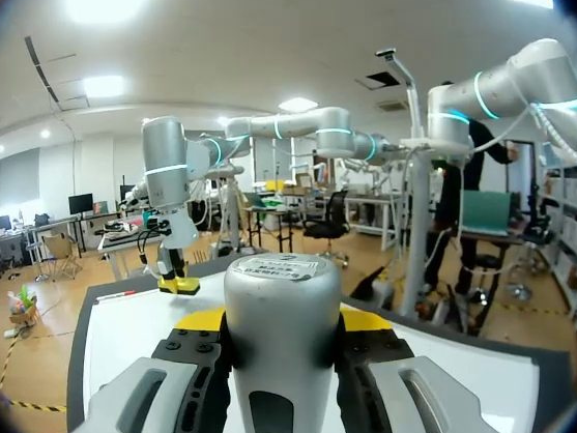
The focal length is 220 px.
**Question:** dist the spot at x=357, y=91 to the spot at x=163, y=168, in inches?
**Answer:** 153.6 inches

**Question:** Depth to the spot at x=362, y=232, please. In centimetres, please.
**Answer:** 397.8 centimetres

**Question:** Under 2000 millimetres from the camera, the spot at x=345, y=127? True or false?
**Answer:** True

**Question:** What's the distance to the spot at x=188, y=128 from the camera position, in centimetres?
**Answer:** 456.8 centimetres

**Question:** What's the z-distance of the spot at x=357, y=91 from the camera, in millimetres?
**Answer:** 3302 millimetres

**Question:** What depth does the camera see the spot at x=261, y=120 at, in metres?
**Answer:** 0.791 metres

